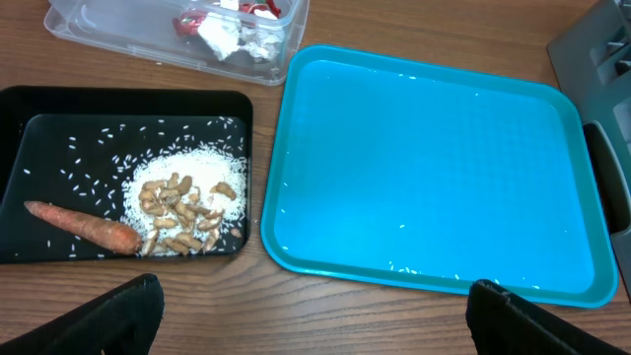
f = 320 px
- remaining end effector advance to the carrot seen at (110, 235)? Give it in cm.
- 17.5 cm
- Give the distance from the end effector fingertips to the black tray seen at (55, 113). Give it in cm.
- 42.5 cm
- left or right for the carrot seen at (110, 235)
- Left
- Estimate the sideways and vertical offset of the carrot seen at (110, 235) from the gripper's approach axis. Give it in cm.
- Left 19.4 cm and down 10.9 cm
